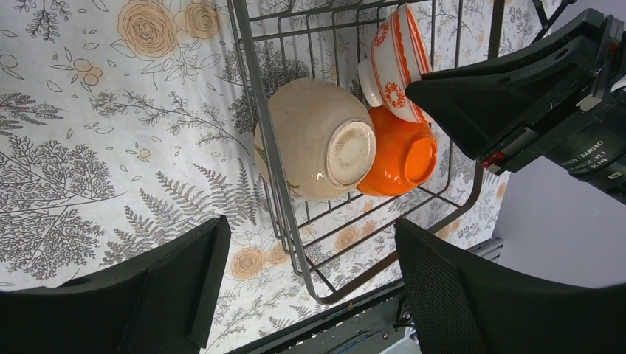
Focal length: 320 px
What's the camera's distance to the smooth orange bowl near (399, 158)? 33.1 cm
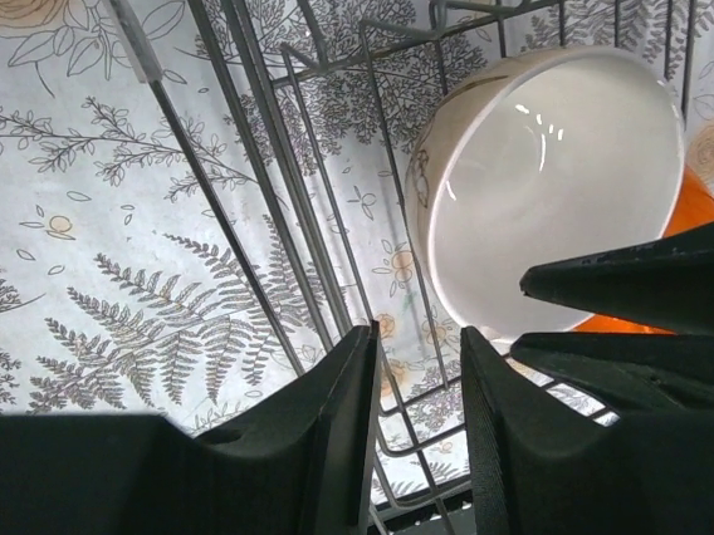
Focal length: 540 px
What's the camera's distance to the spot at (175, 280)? 26.2 cm
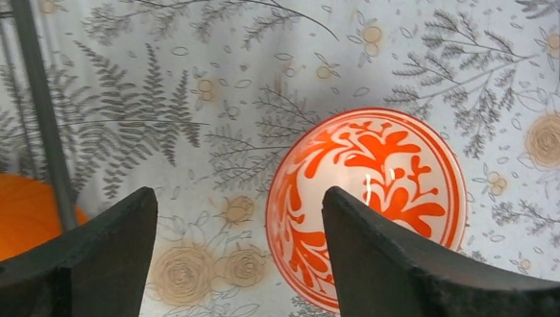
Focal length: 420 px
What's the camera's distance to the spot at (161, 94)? 25.6 cm
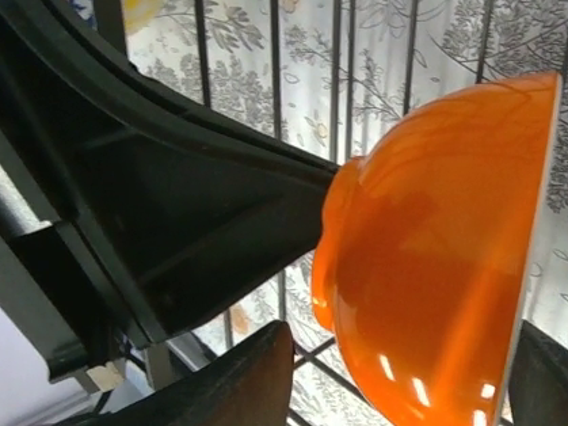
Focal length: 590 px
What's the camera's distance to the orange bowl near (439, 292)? 12.0 cm
